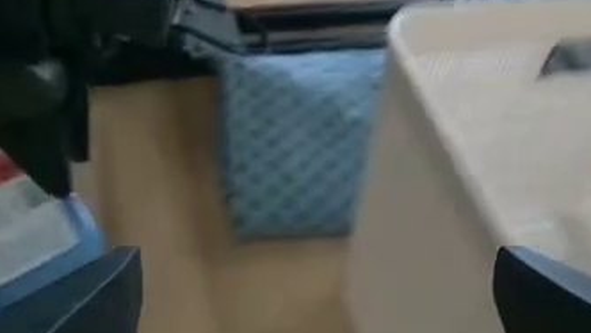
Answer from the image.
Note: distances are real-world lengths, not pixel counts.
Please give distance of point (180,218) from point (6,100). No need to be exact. 19 cm
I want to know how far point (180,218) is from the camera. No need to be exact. 44 cm
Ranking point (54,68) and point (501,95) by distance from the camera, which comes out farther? point (501,95)
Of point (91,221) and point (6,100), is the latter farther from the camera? no
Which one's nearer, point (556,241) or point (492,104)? point (492,104)
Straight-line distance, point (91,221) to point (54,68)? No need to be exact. 14 cm
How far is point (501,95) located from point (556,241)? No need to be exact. 18 cm
